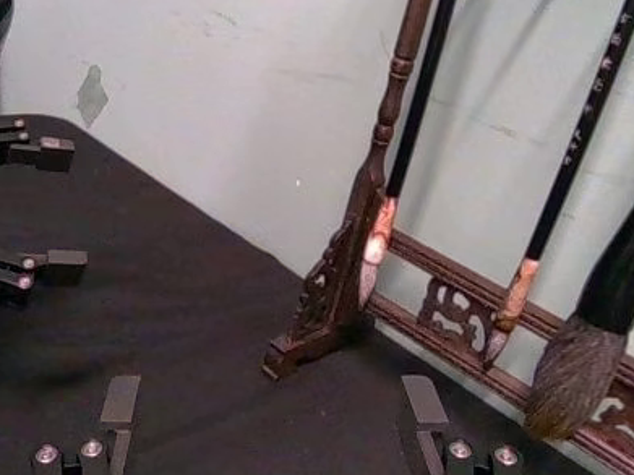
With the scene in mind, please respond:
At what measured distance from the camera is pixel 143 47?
634 mm

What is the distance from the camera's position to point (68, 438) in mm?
332

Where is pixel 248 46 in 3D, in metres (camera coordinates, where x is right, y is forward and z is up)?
(-0.058, 0.533, 0.163)

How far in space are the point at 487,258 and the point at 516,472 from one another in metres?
0.295

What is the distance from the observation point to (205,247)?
1.805 feet

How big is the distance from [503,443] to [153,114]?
1.458 feet

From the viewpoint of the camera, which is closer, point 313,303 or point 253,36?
point 313,303

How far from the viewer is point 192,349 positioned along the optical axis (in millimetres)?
422

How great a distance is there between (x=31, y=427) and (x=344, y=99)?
0.305 m

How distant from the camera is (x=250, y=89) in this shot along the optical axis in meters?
0.542

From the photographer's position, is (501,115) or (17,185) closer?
(501,115)

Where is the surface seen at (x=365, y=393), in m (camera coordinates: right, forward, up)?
(0.030, 0.426, -0.100)

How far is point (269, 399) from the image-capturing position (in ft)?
1.304

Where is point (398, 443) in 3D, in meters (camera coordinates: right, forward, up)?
(0.046, 0.392, -0.121)

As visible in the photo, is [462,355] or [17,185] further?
[17,185]

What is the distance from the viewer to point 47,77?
78.4cm

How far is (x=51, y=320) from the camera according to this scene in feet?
1.356

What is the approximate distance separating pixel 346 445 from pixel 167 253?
22.7 centimetres

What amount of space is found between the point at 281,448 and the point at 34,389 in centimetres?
14.4

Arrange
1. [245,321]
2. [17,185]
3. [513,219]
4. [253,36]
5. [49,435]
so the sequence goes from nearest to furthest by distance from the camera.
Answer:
[49,435] → [513,219] → [245,321] → [253,36] → [17,185]

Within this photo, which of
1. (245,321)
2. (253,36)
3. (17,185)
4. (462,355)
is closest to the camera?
(462,355)

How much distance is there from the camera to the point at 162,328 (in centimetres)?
43.5

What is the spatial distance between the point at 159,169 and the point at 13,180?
5.76 inches
